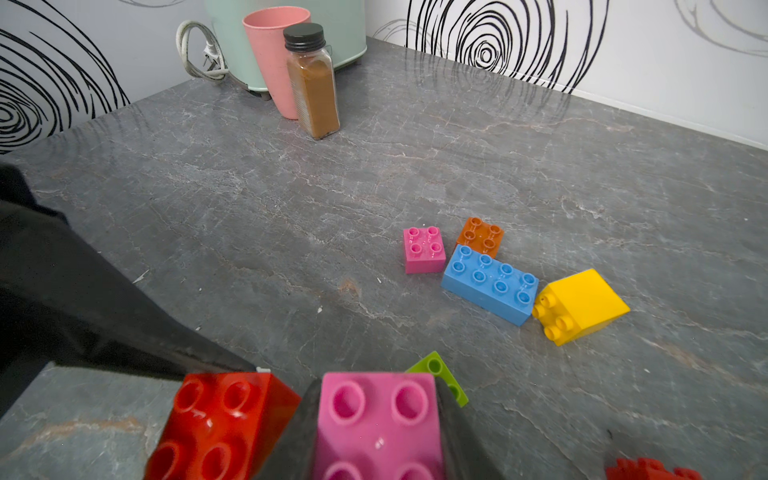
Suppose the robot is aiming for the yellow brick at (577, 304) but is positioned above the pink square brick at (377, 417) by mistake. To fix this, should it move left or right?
right
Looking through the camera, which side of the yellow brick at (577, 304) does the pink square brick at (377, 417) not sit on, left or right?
right
